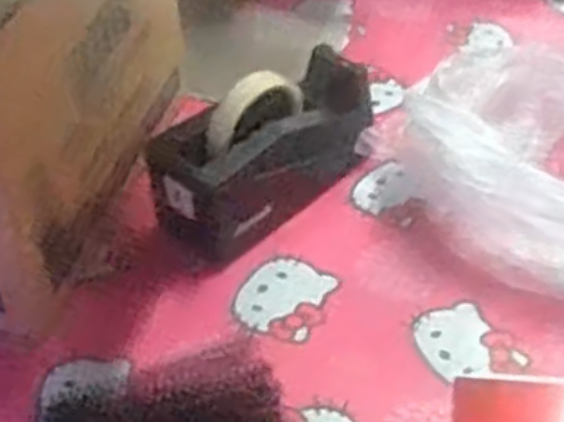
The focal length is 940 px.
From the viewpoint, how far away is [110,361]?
0.706 m

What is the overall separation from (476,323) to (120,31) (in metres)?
0.357

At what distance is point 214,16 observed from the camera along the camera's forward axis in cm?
103.3

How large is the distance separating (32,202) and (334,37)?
452 mm

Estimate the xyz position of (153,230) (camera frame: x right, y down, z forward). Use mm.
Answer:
(-105, 16, 781)

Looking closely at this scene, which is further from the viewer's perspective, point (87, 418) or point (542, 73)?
point (542, 73)

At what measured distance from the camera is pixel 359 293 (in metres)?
0.745

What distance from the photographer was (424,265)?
0.767 m

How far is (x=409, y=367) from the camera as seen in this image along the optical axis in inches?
27.48

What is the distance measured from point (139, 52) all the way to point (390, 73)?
285 millimetres

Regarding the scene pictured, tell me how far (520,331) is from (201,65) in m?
0.460

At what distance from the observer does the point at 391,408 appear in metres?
0.670

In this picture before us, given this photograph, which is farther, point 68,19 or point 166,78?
point 166,78

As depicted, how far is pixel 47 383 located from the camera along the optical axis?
27.19 inches

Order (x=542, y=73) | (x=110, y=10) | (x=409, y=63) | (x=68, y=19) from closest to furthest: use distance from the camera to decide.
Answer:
1. (x=68, y=19)
2. (x=110, y=10)
3. (x=542, y=73)
4. (x=409, y=63)

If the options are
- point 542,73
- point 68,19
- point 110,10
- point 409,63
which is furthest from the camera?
point 409,63

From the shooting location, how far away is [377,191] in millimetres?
832

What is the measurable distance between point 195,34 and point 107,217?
12.17 inches

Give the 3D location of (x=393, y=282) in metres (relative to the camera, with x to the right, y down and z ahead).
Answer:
(0.090, 0.058, 0.753)

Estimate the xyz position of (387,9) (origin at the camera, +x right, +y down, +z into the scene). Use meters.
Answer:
(0.119, -0.227, 1.054)

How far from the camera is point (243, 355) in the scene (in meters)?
0.702

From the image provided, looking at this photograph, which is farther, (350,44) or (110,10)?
(350,44)

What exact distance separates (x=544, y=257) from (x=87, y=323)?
13.94 inches
